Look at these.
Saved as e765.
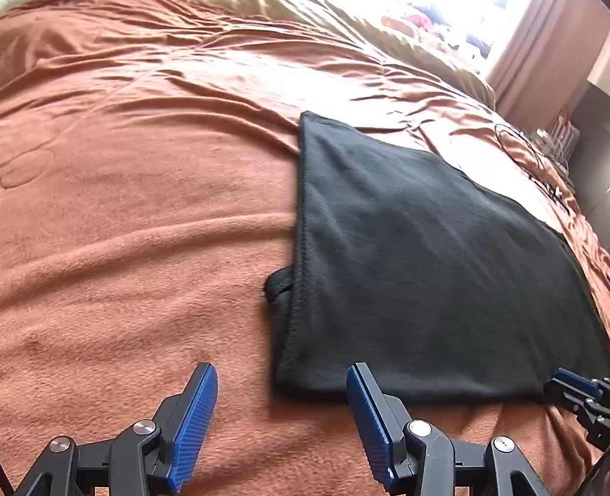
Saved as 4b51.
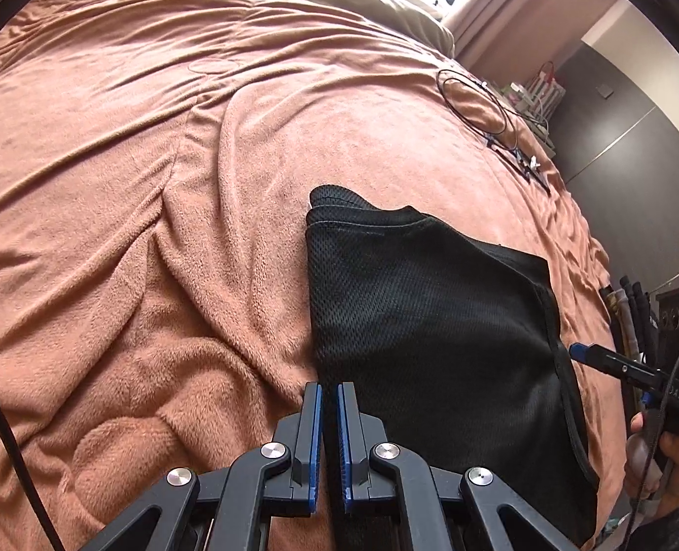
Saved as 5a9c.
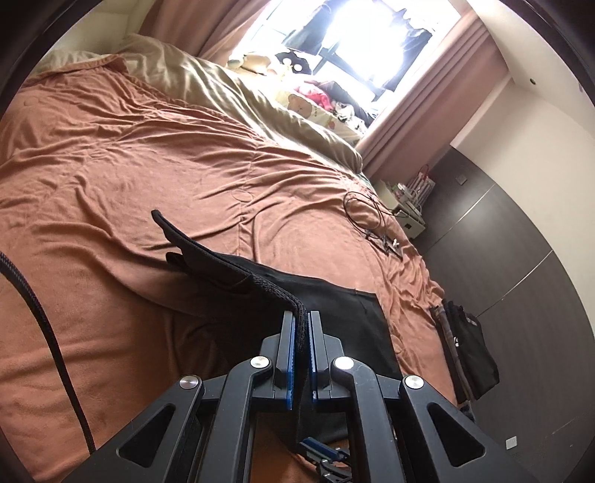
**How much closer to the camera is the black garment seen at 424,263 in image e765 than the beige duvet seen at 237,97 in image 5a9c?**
52.7 centimeters

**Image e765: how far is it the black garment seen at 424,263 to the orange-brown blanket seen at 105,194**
19.9 centimeters

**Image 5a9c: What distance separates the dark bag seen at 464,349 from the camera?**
45.5 centimeters

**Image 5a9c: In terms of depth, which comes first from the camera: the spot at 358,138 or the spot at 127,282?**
the spot at 127,282

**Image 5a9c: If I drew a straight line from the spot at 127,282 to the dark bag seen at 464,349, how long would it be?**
72.6 centimeters

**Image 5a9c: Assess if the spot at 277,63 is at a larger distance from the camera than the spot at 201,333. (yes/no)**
yes

